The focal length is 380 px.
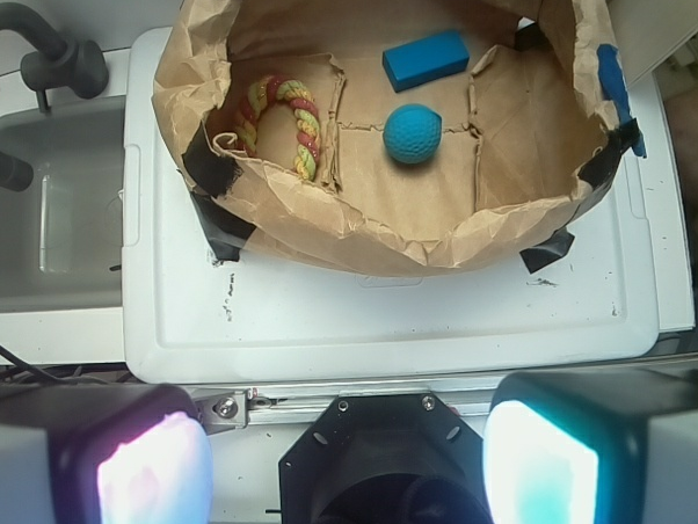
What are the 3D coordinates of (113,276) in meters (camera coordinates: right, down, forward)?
(-0.209, 0.012, 0.326)

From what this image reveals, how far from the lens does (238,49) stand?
29.0 centimetres

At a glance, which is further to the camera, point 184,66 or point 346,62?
point 346,62

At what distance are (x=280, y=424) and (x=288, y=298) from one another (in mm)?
96

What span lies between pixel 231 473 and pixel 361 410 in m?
0.114

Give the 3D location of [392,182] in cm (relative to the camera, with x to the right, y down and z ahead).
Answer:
(3.3, -6.0, 29.4)

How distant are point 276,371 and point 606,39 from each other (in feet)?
0.958

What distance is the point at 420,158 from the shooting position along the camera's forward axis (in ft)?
0.913

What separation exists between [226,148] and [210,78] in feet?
0.202

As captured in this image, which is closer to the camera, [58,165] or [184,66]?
[184,66]

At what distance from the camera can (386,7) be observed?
295 millimetres

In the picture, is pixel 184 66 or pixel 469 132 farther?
pixel 469 132

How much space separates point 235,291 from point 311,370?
83mm

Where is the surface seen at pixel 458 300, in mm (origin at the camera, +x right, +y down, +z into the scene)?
(82, 29, 289)

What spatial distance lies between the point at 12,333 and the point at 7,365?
0.029m

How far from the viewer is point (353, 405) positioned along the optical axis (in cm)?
26.4

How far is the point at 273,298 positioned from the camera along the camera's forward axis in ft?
0.948

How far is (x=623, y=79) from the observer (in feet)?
0.639

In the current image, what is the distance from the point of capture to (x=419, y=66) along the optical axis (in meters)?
0.294

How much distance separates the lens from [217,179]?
17.2cm

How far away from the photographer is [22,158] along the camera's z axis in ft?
1.102
